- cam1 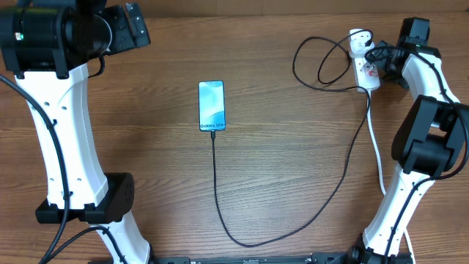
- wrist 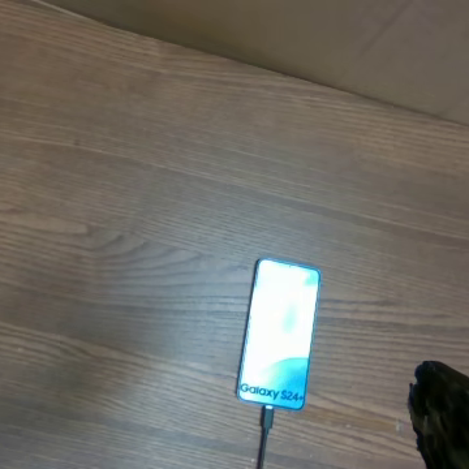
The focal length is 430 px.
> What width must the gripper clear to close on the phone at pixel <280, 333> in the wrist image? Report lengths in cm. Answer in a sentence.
The phone at pixel <280, 333> in the wrist image has a width of 7.4 centimetres.
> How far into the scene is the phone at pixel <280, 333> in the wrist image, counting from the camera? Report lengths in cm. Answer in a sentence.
In camera coordinates, the phone at pixel <280, 333> in the wrist image has a depth of 47.5 centimetres.
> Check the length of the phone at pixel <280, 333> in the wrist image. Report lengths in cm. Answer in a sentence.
The longest visible dimension of the phone at pixel <280, 333> in the wrist image is 15.8 centimetres.
